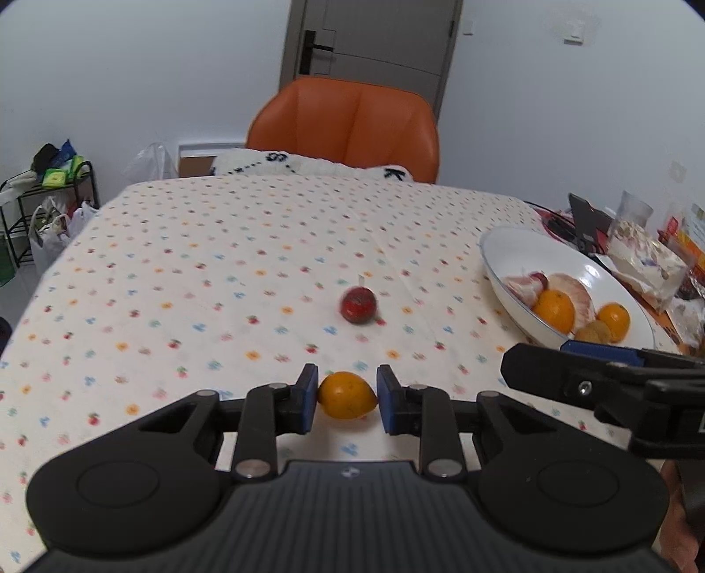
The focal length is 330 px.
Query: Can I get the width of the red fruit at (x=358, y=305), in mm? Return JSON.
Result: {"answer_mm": 25}
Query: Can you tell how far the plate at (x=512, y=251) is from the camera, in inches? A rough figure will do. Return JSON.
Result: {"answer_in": 13}
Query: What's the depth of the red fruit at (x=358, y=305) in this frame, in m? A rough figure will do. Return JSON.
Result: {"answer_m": 0.22}
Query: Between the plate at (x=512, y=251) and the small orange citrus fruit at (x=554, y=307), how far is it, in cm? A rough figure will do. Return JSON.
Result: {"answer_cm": 11}
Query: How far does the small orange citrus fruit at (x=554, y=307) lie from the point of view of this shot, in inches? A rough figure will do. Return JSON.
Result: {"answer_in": 9}
